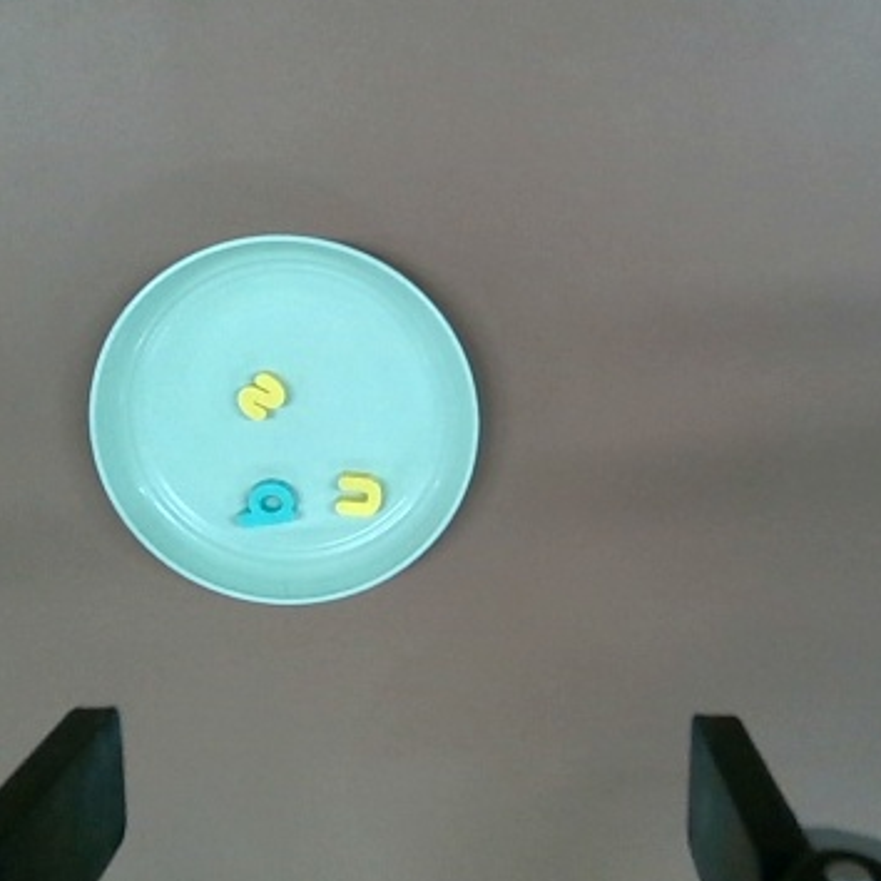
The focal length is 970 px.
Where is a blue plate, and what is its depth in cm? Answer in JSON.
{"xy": [287, 399], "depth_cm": 51.5}
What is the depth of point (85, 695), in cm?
55.4
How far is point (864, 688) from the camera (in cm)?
58.7
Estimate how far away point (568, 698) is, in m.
0.575
